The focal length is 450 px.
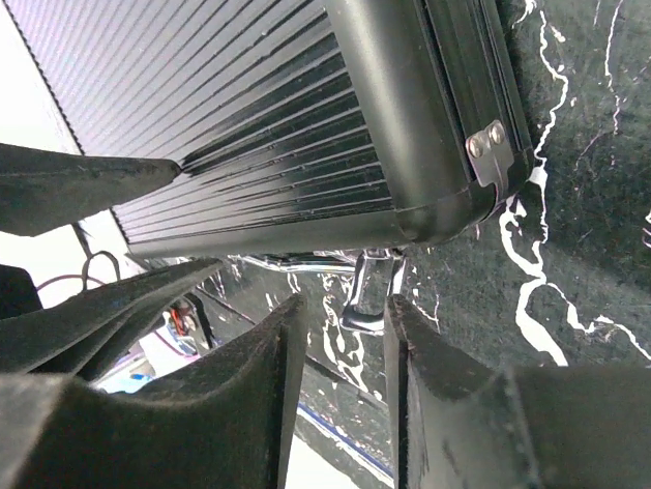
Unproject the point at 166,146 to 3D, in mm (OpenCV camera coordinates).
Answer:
(-73, -45, 215)

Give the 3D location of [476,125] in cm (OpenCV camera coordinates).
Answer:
(4.2, -3.3, 12.2)

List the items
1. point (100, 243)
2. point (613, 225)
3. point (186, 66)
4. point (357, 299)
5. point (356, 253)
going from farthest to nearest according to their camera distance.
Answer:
1. point (100, 243)
2. point (357, 299)
3. point (356, 253)
4. point (186, 66)
5. point (613, 225)

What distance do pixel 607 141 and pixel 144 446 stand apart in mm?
145

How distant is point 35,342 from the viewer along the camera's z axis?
146 mm

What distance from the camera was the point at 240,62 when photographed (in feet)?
0.47

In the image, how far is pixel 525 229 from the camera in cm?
16.5

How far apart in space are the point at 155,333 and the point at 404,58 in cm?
65.9

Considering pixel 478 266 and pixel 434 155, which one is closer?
pixel 434 155

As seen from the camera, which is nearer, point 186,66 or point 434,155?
point 434,155

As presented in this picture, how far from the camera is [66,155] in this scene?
0.18 m

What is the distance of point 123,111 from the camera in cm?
23.7

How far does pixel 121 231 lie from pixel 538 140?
29.5cm

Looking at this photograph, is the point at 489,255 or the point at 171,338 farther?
the point at 171,338

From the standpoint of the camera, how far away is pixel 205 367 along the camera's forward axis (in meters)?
0.09

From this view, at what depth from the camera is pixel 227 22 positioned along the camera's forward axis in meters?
0.14

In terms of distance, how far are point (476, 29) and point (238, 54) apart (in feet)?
0.24

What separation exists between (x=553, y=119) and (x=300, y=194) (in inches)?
3.40

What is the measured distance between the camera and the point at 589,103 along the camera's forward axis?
0.13 meters

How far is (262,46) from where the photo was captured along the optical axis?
131 mm

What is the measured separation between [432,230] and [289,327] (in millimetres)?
45

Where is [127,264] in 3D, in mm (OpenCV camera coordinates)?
(-263, 27, 626)

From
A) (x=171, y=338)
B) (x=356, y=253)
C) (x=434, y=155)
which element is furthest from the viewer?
(x=171, y=338)
